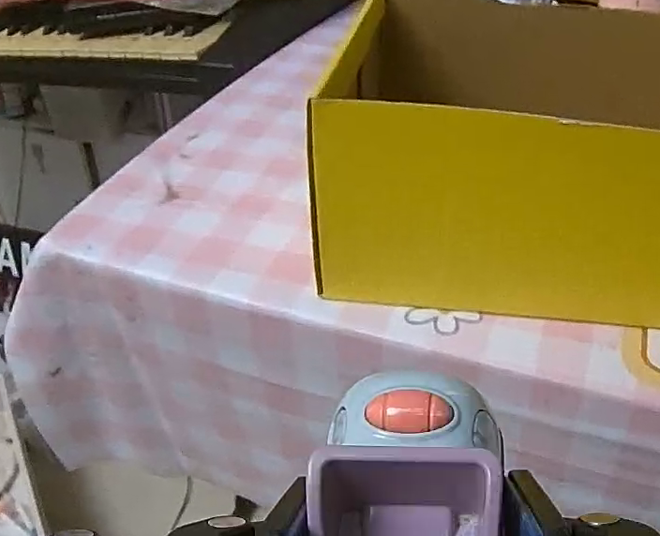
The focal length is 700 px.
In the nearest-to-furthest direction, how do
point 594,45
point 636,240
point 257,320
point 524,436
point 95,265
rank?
point 636,240 < point 524,436 < point 257,320 < point 95,265 < point 594,45

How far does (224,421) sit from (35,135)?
1.118 metres

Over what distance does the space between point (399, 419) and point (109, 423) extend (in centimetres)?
46.3

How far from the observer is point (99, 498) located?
1.182m

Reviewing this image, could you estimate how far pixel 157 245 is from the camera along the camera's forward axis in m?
0.441

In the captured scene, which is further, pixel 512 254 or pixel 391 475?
pixel 512 254

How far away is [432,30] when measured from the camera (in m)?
0.502

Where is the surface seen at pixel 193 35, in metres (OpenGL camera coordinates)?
(-0.154, 0.256, -0.732)

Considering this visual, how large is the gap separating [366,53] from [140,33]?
417 mm

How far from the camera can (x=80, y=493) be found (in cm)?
118.9

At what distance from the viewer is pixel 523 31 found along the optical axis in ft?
1.612

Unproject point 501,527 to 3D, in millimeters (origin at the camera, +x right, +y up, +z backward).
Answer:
(30, -46, -117)

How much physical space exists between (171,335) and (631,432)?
281mm

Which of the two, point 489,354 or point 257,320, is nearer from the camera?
point 489,354

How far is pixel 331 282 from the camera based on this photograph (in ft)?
1.260

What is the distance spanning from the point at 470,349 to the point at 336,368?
80 mm

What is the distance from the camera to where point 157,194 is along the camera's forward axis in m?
0.493

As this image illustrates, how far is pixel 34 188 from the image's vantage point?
1434 mm

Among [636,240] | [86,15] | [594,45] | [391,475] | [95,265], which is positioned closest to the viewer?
[391,475]

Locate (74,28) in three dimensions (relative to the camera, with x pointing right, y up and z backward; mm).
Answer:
(-306, 283, -756)

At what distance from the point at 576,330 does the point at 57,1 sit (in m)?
0.774

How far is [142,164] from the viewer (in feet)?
1.737
